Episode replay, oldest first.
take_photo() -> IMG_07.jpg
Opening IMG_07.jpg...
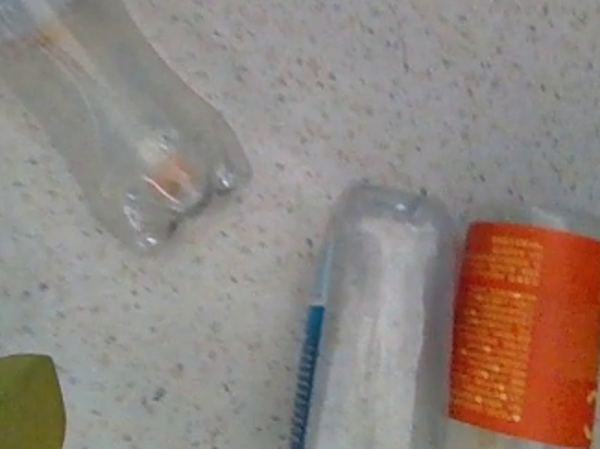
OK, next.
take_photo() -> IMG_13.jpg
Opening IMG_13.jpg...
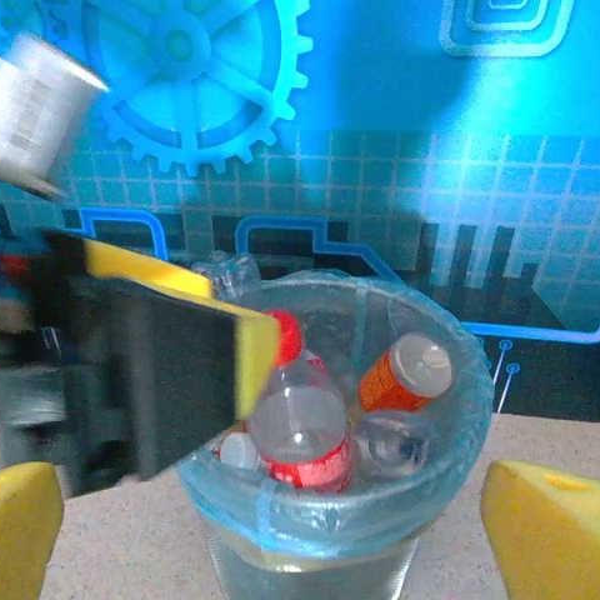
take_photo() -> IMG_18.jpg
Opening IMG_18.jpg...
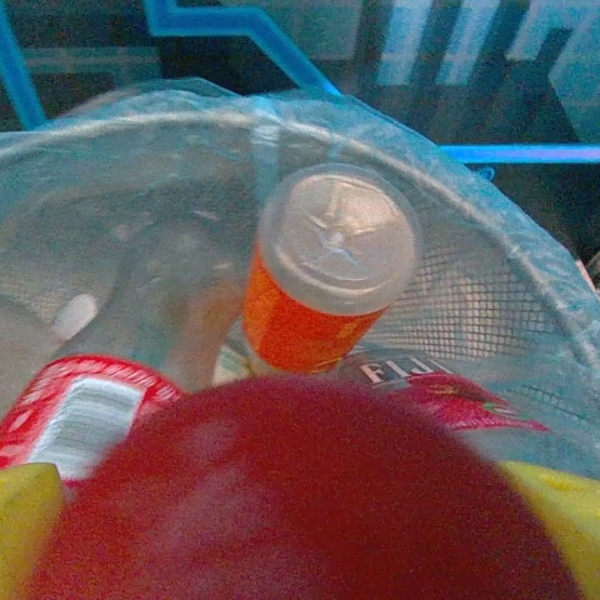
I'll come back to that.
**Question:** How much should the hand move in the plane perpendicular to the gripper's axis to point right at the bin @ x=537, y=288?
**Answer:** 88 mm to the right, then 6 mm up

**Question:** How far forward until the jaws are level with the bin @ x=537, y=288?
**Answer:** about 78 mm

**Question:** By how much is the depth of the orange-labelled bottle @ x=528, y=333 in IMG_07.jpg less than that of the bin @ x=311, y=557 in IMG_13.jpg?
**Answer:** 68 mm

